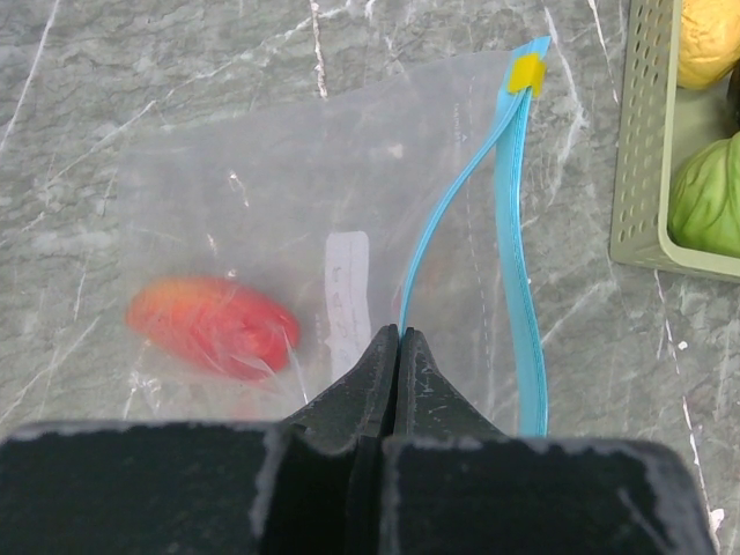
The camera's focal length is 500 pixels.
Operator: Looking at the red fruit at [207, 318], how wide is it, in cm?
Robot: 6.0 centimeters
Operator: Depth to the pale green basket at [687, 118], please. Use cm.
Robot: 39.2 centimeters
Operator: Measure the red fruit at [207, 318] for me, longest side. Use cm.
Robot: 10.8 centimeters
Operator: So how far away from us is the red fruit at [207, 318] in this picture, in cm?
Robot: 33.3 centimeters
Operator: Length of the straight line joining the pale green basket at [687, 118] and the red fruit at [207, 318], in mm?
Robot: 390 millimeters
